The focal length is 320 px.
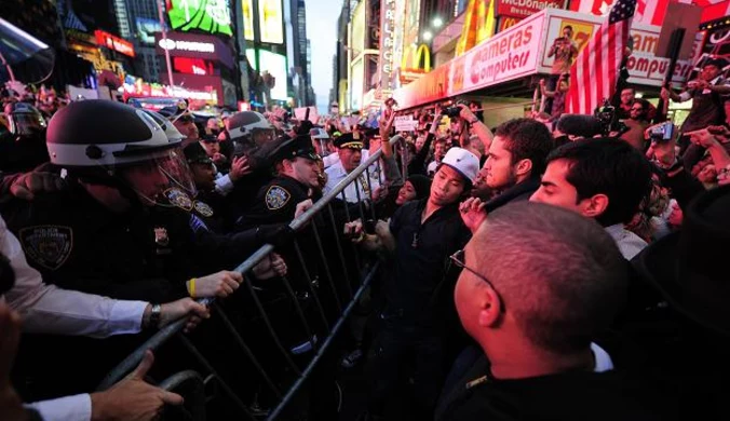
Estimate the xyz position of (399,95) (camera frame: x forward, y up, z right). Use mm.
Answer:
(24656, 8807, 2605)

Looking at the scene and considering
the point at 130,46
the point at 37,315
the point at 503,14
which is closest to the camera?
the point at 37,315

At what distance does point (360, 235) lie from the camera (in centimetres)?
308

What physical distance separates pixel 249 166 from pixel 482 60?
9711 millimetres

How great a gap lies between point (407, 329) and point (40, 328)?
2305mm

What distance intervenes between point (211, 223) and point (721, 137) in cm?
524

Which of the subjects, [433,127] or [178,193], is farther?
[433,127]

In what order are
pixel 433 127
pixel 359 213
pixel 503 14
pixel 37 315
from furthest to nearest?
pixel 503 14 > pixel 433 127 > pixel 359 213 > pixel 37 315

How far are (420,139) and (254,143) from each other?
5159mm

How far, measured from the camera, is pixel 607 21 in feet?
15.6

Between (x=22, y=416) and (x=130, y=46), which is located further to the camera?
(x=130, y=46)

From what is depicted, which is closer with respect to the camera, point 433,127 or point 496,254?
point 496,254

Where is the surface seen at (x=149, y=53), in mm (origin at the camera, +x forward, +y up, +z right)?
(70938, 34616, -47464)

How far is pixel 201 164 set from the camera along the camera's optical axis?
375cm

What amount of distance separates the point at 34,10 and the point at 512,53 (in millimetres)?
31551

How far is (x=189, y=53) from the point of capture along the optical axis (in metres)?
50.1

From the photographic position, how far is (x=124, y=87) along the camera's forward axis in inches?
1056

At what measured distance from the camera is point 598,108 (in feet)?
14.3

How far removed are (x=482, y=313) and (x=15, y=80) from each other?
8.67 meters

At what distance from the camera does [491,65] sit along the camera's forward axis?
397 inches

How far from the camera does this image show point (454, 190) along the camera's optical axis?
2.68 metres

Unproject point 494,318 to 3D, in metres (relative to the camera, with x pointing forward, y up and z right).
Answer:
(1.00, -0.34, 0.40)

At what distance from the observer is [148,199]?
2137 mm
